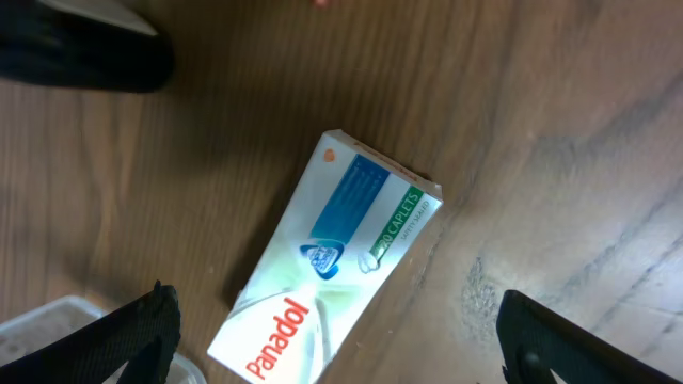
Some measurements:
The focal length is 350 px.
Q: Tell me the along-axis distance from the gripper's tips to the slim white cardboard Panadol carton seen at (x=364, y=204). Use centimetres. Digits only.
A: 4.3
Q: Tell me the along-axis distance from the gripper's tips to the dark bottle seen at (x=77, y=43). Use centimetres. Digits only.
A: 5.9
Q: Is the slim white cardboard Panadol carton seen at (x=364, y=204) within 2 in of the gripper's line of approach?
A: Yes
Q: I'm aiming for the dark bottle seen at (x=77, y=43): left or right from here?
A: left
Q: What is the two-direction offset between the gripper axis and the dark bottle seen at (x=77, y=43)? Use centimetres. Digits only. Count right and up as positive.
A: -9.2, 6.8
